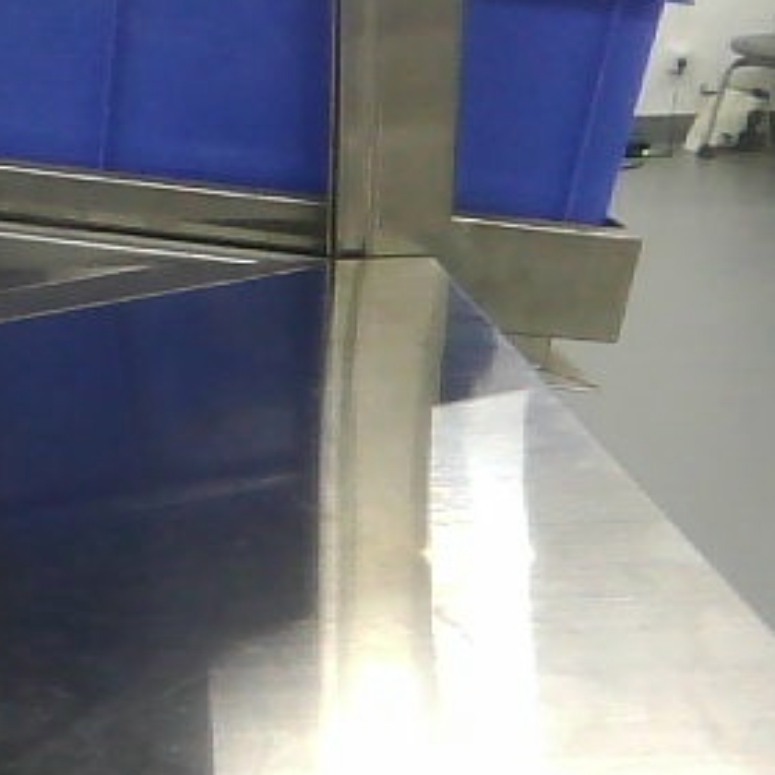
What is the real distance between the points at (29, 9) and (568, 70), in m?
0.326
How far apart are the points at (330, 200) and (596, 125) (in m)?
0.181
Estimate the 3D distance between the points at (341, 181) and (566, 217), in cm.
16.6
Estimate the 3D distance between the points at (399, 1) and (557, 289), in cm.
21.0
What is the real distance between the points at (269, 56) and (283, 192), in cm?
7.8
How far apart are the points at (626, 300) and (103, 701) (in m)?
0.600
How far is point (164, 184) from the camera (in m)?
0.806
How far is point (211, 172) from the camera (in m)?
0.827
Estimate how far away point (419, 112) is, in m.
0.739
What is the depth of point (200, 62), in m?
0.806
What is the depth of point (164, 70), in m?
0.803
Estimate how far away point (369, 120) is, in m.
0.740
